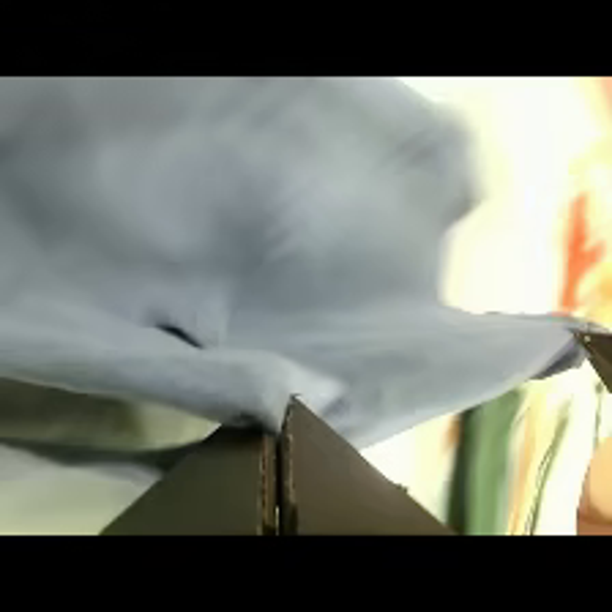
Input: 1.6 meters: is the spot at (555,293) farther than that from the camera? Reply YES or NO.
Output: NO
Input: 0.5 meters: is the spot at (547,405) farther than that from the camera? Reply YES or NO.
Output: YES
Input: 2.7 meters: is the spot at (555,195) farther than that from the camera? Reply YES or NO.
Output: NO
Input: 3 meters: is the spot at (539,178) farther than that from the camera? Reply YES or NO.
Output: NO
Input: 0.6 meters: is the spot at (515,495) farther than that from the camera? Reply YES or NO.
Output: YES
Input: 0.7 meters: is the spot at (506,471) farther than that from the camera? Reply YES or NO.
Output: YES
